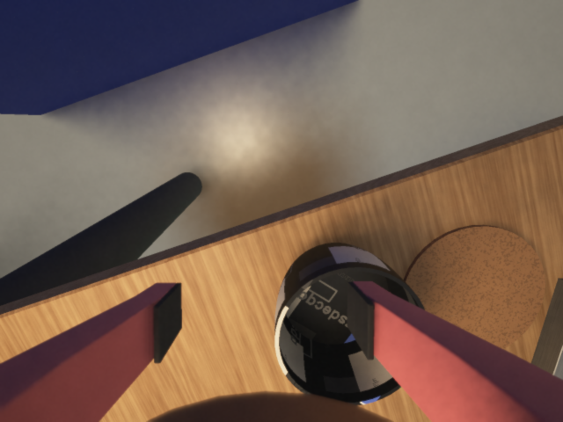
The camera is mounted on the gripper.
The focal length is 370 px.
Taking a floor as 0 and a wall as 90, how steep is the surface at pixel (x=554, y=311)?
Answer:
90°
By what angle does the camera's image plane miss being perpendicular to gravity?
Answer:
13°
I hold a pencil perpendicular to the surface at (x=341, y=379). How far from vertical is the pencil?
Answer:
88°
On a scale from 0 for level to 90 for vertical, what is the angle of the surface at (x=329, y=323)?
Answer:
0°
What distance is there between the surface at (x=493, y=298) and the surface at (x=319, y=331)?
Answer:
127 mm
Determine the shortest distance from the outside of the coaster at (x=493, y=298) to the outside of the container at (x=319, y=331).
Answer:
10 mm
